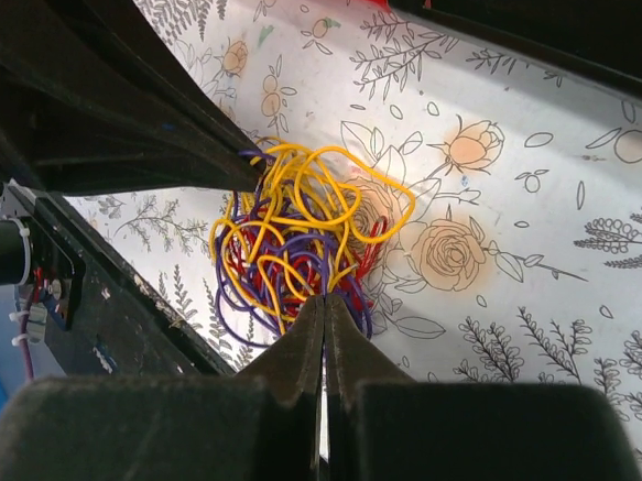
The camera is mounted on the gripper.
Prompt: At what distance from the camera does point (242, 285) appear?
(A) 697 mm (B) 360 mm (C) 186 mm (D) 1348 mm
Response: C

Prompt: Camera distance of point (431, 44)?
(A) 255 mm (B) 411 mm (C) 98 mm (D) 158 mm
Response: D

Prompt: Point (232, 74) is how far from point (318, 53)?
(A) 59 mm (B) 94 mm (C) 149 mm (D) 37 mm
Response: A

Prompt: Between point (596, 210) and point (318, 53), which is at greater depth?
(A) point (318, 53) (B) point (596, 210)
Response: A

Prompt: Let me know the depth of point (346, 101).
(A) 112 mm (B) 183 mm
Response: B

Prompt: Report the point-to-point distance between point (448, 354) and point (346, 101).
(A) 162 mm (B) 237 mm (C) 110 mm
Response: C

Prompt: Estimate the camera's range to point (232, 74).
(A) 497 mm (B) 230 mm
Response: B

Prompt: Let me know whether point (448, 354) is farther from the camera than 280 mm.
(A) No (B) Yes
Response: A

